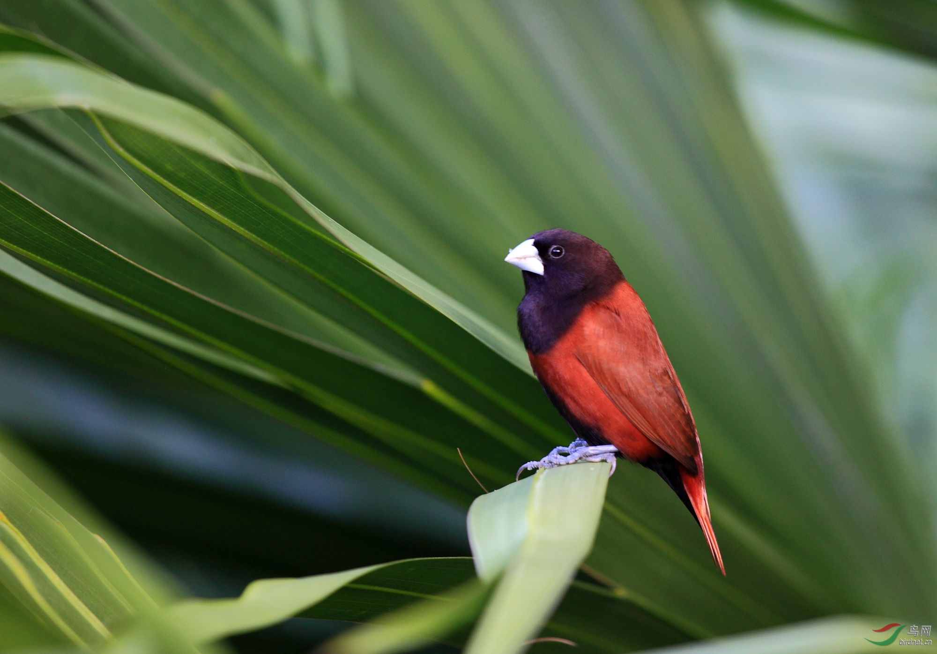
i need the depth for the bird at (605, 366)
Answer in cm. Approximately 29 centimetres.
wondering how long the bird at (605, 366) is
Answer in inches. Approximately 4 inches.
